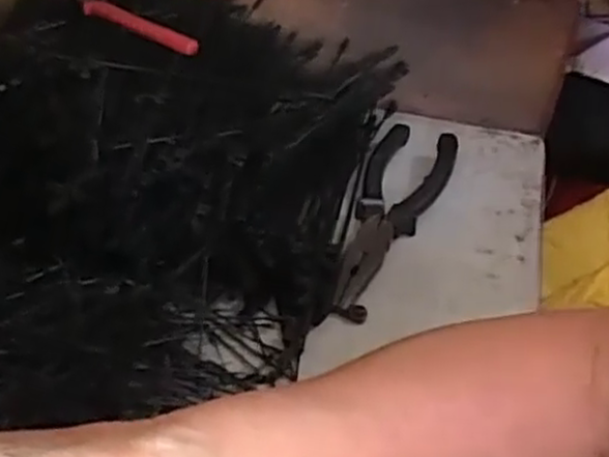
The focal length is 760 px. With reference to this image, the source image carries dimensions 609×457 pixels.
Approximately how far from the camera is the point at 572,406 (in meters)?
0.323

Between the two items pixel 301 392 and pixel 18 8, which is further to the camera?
pixel 18 8

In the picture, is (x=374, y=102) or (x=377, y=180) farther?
(x=374, y=102)

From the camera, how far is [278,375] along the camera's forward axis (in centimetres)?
40.9

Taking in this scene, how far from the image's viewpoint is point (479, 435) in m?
0.315

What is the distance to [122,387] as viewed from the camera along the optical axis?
1.228 feet

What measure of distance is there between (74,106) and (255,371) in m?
0.186

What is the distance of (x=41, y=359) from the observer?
36.7 cm

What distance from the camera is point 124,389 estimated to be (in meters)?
0.374

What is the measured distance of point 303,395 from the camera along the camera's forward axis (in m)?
0.298

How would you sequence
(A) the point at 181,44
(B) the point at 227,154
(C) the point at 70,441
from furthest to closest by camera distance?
(A) the point at 181,44, (B) the point at 227,154, (C) the point at 70,441

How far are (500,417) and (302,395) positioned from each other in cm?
8.2

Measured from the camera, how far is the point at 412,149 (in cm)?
56.3

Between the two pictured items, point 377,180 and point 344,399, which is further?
point 377,180

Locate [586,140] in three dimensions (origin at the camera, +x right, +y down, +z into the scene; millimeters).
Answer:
(340, -109, 942)

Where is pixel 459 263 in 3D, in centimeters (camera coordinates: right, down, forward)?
(9.5, 2.0, 48.5)

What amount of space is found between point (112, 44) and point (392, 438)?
33.9cm

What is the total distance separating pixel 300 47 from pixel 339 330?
0.806 feet

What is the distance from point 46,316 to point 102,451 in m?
0.146

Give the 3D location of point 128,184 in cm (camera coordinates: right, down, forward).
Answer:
(-9.8, -2.4, 41.2)

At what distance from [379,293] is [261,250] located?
3.03 inches

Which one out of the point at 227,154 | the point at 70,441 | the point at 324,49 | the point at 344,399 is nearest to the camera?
the point at 70,441

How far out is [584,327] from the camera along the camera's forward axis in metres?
0.340
